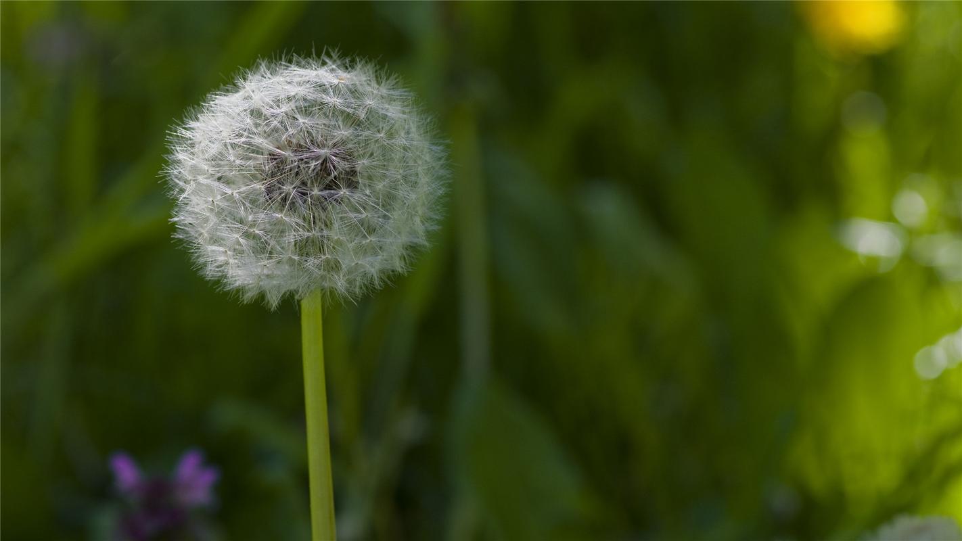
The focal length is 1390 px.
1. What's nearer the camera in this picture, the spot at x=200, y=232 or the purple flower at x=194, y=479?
the spot at x=200, y=232
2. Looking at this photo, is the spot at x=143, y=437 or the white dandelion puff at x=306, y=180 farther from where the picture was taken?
the spot at x=143, y=437
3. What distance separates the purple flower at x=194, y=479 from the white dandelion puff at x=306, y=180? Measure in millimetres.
116 millimetres
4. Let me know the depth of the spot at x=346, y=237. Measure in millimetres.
221 millimetres
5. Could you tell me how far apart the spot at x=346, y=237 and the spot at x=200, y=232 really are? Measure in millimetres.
28 millimetres
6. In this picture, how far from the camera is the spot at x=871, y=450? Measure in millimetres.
408 millimetres
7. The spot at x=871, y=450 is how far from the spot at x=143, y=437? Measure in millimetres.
215 millimetres
